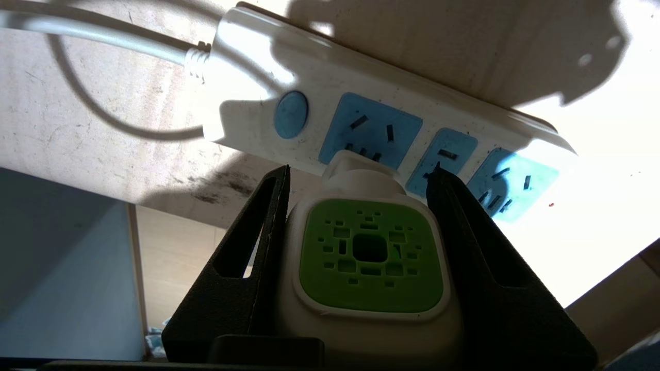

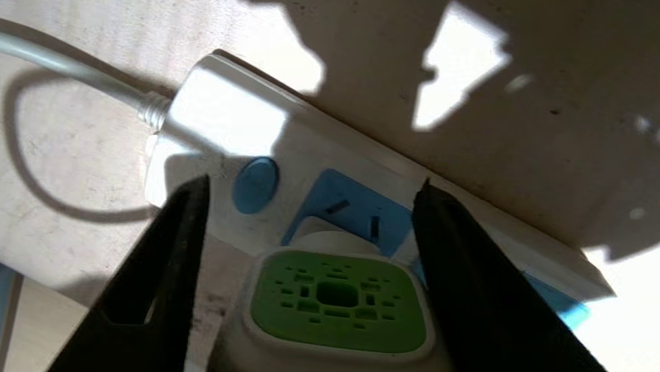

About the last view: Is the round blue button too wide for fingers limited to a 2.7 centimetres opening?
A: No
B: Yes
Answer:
A
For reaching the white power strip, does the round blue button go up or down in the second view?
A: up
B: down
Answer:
A
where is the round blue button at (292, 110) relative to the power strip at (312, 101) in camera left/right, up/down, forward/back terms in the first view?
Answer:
left 0.9 centimetres, then down 0.3 centimetres, then forward 0.1 centimetres
